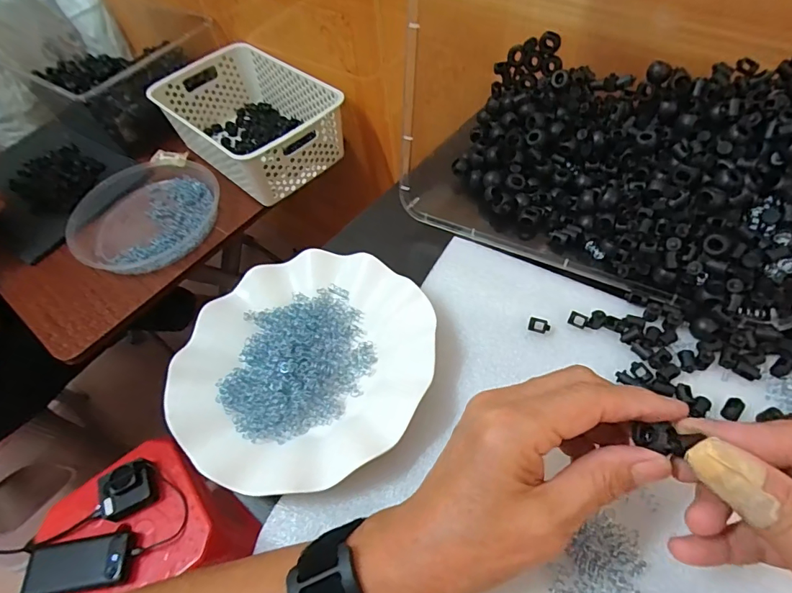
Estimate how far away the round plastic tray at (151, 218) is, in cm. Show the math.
Edge pixels: (70, 251), (218, 182)
True size ~ 26.4 cm
Size in the image = sqrt((218 - 70)**2 + (251 - 182)**2) = 163 px
Focal length ~ 460 px
Distance from the camera = focal length * true size / size in the image = 460 * 26.4 / 163 = 74.5 cm
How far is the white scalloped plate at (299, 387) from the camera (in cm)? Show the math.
Edge pixels: (166, 372), (433, 372)
True size ~ 18.8 cm
Size in the image = 433 - 166 = 267 px
Distance from the camera = focal length * true size / size in the image = 460 * 18.8 / 267 = 32.4 cm
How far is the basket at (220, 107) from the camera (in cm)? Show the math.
Edge pixels: (190, 63), (327, 169)
True size ~ 29.8 cm
Size in the image = sqrt((327 - 190)**2 + (169 - 63)**2) = 173 px
Distance from the camera = focal length * true size / size in the image = 460 * 29.8 / 173 = 79.2 cm
